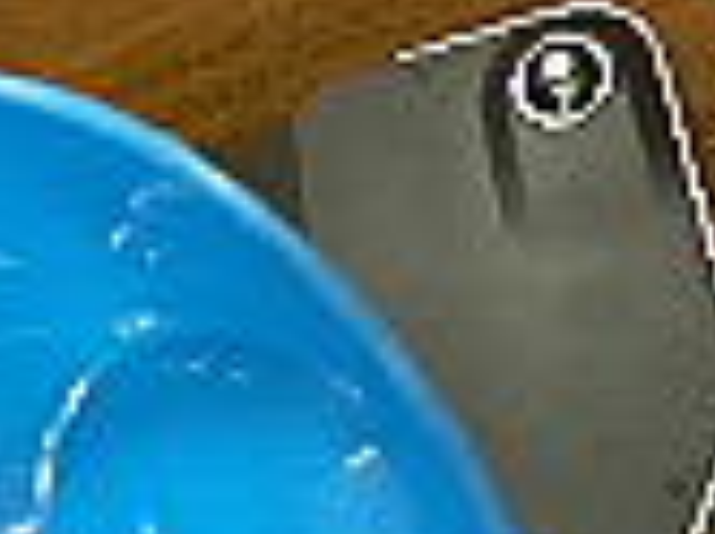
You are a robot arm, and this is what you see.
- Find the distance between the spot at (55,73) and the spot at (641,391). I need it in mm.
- approx. 716 millimetres
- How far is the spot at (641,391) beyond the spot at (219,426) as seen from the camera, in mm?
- approx. 235 millimetres
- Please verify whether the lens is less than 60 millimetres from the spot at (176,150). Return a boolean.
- false
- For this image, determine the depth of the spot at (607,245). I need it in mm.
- approx. 436 millimetres
